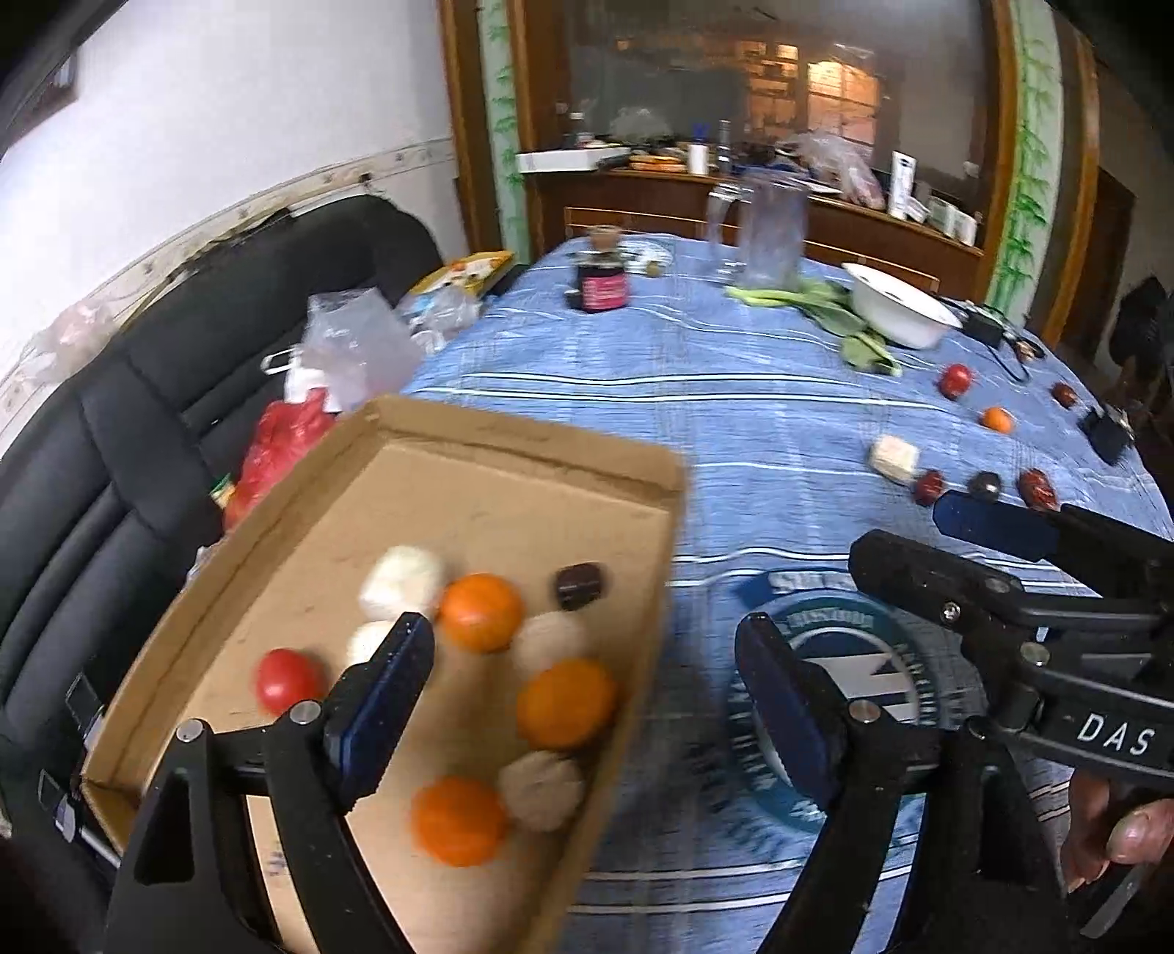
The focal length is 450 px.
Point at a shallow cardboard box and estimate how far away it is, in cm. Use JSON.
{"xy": [514, 448], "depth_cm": 25.6}
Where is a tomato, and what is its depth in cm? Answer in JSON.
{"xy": [288, 679], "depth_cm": 14.1}
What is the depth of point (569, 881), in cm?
9.7
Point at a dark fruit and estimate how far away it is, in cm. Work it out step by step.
Location: (582, 585)
Endpoints: (553, 595), (606, 577)
Apparent span = sqrt((606 - 553)^2 + (595 - 577)^2) = 56 px
Real span ≈ 2.6 cm
Distance = focal length * real span / apparent span = 450 * 2.6 / 56 = 20.9 cm
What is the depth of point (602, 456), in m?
0.240
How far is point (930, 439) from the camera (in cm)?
27.9
